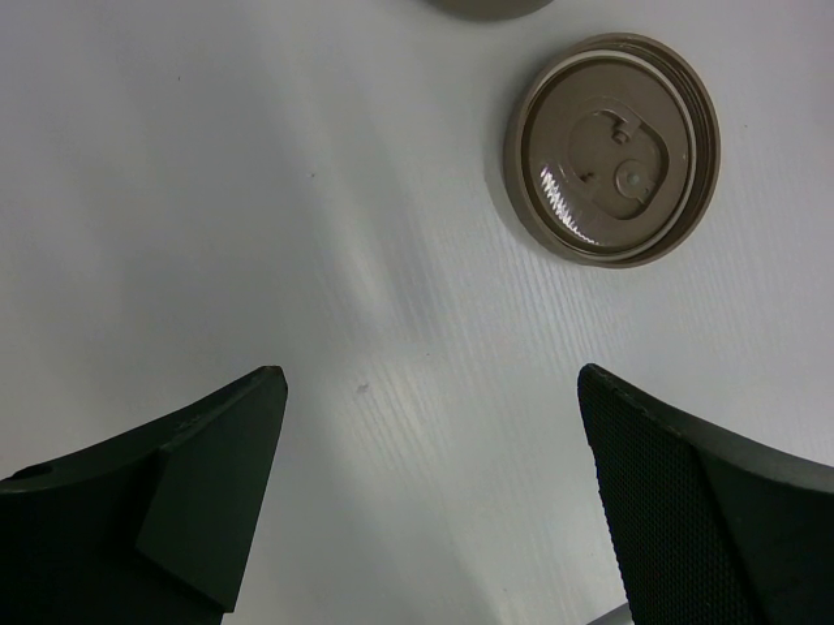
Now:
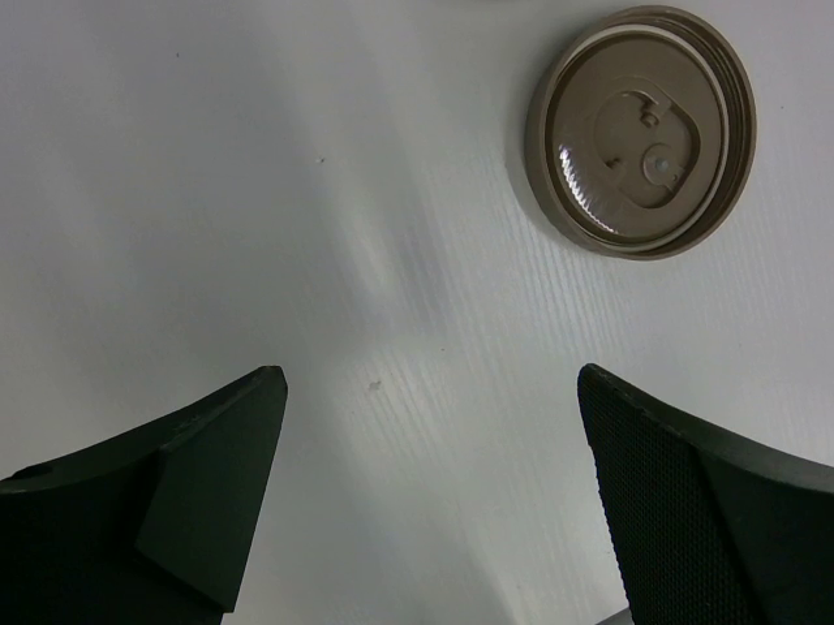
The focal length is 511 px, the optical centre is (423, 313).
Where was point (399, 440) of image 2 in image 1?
[387, 443]
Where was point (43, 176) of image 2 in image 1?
[50, 190]
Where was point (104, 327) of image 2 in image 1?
[105, 332]
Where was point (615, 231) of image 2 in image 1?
[591, 241]
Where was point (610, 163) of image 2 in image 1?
[584, 177]
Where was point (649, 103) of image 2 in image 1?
[619, 122]
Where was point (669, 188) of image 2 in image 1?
[641, 200]
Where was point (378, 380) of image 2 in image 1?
[366, 384]
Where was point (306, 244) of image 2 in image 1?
[297, 253]
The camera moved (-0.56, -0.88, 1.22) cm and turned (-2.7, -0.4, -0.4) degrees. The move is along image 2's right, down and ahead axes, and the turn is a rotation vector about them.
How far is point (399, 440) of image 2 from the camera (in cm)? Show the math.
Match in image 1: (387, 443)
Lens distortion: small
With the camera's turn undone = (387, 443) rotated by (2.7, 0.4, 0.4) degrees = (390, 417)
Parallax in y = 417 − 440 = -23 px
Pixels from centre = 417 − 313 = 104 px
Depth = (focal length × move down − pixels from centre × move ahead) / parallax = (511 × (-0.88) − 104 × 1.22) / (-23) = (-449.68 − 126.88) / (-23) = -576.56 / (-23) = 25.1 cm
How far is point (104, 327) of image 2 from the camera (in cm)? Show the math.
Match in image 1: (105, 332)
Lens distortion: small
With the camera's turn undone = (105, 332) rotated by (2.7, 0.4, 0.4) degrees = (110, 306)
Parallax in y = 306 − 327 = -21 px
Pixels from centre = 306 − 313 = -7 px
Depth = (focal length × move down − pixels from centre × move ahead) / parallax = (511 × (-0.88) − (-7) × 1.22) / (-21) = (-449.68 − (-8.54)) / (-21) = -441.14 / (-21) = 21.0 cm
